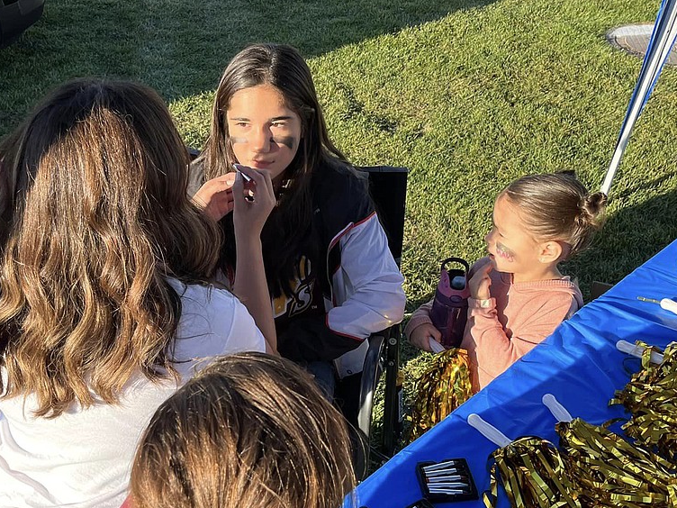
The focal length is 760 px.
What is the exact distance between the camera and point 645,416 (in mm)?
1869

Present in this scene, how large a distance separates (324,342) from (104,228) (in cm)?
105

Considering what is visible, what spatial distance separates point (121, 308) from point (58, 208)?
0.20 m

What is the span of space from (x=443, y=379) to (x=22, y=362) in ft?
4.98

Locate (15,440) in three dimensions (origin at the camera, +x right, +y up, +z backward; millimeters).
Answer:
(-607, -352, -1374)

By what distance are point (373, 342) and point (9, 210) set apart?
47.9 inches

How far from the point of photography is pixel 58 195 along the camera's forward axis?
121cm

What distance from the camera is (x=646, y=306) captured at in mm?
2373

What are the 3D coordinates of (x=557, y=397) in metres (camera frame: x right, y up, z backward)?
(0.56, -0.37, -2.00)

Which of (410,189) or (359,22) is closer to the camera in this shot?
(410,189)

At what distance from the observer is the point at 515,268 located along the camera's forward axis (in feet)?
8.00

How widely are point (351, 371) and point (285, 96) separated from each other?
88 centimetres

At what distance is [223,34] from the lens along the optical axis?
6.05 metres

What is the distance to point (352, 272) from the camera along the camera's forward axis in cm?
217

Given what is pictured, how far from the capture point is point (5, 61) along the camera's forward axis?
538 centimetres

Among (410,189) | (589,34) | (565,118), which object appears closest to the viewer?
(410,189)

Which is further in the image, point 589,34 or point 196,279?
point 589,34

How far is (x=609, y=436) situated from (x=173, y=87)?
13.6 feet

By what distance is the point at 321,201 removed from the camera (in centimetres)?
213

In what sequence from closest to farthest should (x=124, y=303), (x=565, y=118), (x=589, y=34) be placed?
(x=124, y=303) < (x=565, y=118) < (x=589, y=34)

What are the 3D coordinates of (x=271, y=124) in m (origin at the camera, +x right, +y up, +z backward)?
(-0.19, 0.36, -2.13)

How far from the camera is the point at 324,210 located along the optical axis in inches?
83.5

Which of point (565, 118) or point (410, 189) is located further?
point (565, 118)
